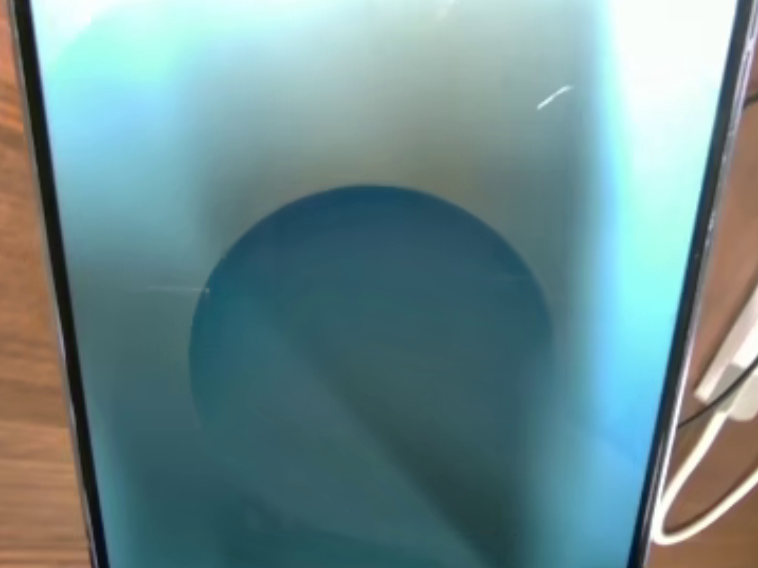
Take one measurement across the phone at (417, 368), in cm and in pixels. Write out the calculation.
Physical span ≈ 7.2 cm
Edges: (64, 368), (682, 368)
Span in pixels = 682 - 64 = 618 px
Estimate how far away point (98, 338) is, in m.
0.078
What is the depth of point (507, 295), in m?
0.075
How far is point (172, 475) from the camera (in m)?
0.084
